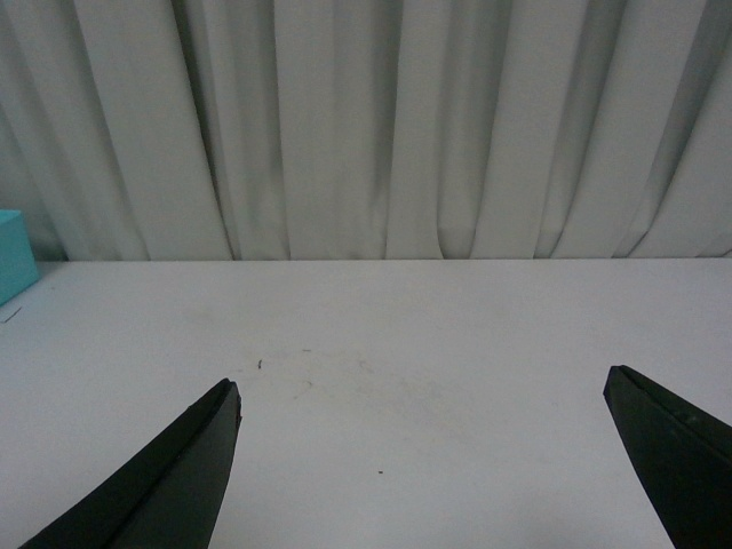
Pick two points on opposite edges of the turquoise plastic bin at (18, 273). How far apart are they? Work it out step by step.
Real size ≈ 10.5 cm
Edges: (19, 212), (19, 292)
Size in pixels = 292 - 212 = 80 px
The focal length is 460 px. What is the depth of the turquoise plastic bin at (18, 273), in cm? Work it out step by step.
Depth = focal length · real size / size in pixels = 460 · 10.5 / 80 = 60.4 cm
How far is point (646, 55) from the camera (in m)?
0.495
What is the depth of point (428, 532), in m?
0.332
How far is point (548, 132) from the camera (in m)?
0.542
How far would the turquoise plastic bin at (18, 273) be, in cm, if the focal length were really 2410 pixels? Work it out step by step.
Depth = focal length · real size / size in pixels = 2410 · 10.5 / 80 = 316.3 cm
